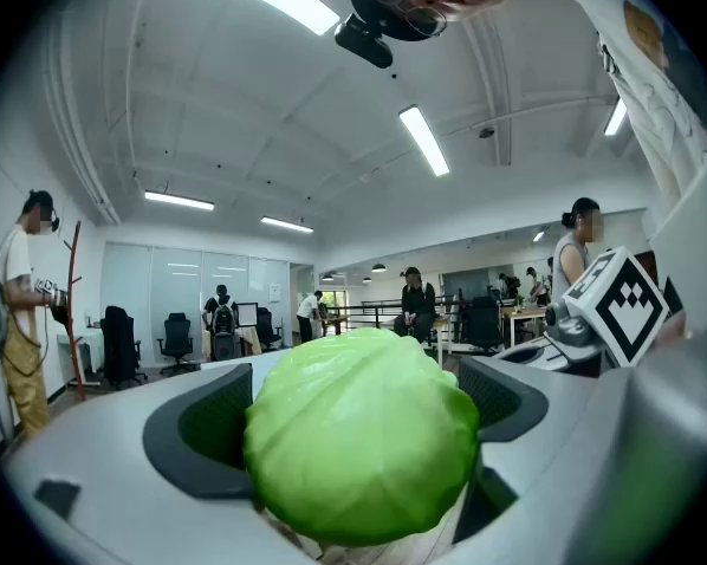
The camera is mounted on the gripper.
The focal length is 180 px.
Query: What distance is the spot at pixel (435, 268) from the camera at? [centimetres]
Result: ~564.6 cm
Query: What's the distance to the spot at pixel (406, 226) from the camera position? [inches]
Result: ~138.0 in
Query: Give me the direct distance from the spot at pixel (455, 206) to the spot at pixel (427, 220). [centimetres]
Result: ~59.6 cm
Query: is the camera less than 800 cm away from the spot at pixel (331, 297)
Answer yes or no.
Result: yes
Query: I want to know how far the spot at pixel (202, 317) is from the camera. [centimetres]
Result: ~221.5 cm
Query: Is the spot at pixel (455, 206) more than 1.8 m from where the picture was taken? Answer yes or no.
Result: yes
